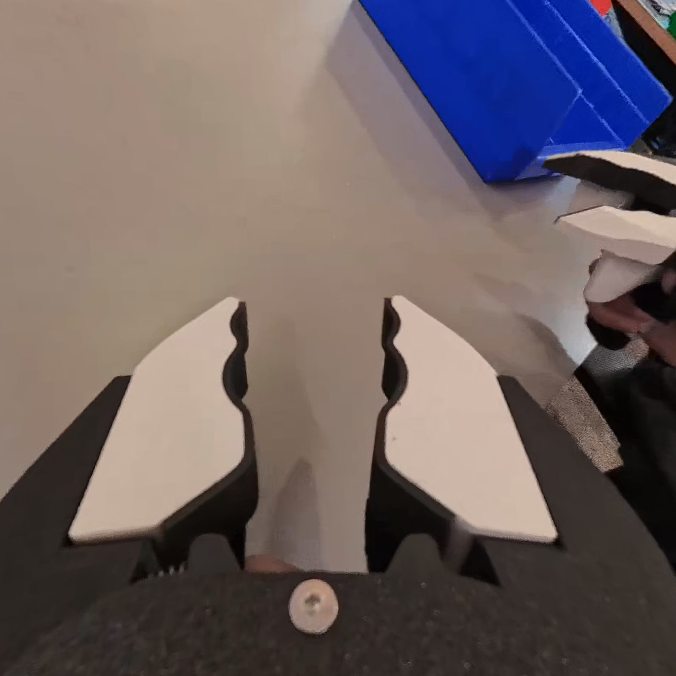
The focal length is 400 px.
- Is the spot at pixel 552,182 farther from the camera than the spot at pixel 334,516, or is it the other way around?
= spot at pixel 552,182
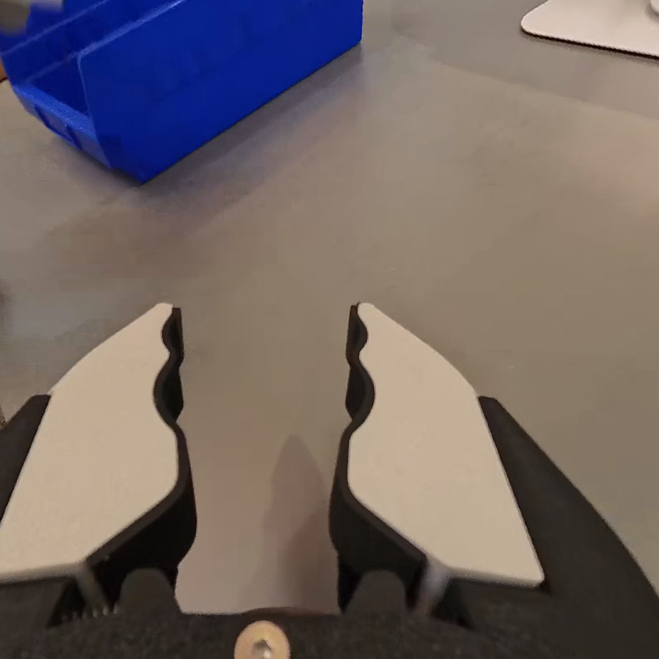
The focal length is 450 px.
- Is the spot at pixel 266,161 farther from the camera than the spot at pixel 475,1, or is it the other way around?
= spot at pixel 475,1
